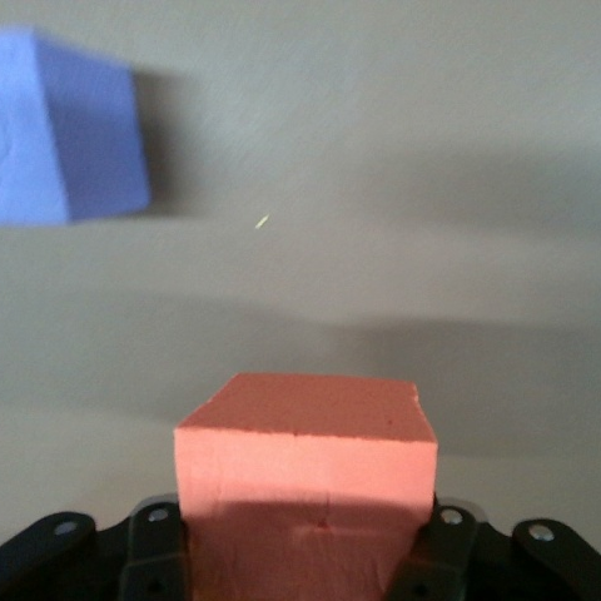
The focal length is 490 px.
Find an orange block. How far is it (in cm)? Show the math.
Position in the image: (307, 472)
Edges: (178, 487), (433, 487)
Size in pixels = 433 − 178 = 255 px
Actual size ≈ 5.9 cm
Distance = focal length × actual size / size in pixels = 490 × 5.9 / 255 = 11.3 cm
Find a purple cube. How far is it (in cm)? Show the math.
Position in the image: (41, 137)
Edges: (46, 38), (46, 223)
Size in pixels = 223 − 38 = 185 px
Actual size ≈ 5.8 cm
Distance = focal length × actual size / size in pixels = 490 × 5.8 / 185 = 15.4 cm
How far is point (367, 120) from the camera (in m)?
0.197
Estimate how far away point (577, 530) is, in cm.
24.7
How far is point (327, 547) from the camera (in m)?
0.114
